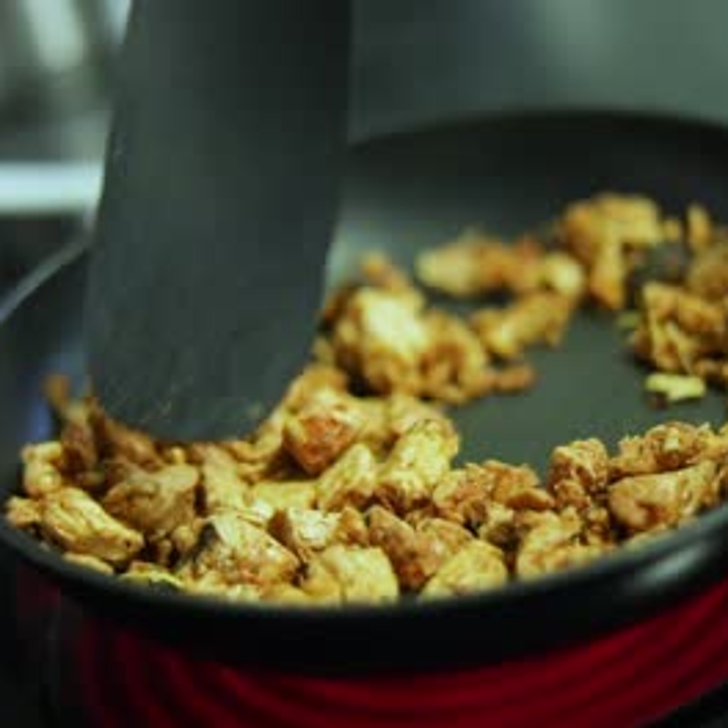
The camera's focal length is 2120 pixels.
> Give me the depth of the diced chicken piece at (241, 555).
58.0 cm
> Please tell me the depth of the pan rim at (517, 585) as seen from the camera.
50.1 cm
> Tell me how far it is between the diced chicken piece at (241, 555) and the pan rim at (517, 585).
10.5 cm
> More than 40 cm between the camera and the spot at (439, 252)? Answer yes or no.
yes
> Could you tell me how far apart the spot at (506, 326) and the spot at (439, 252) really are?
6.0 cm
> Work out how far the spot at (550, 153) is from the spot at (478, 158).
2.6 cm
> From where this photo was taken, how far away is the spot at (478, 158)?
76.1 cm
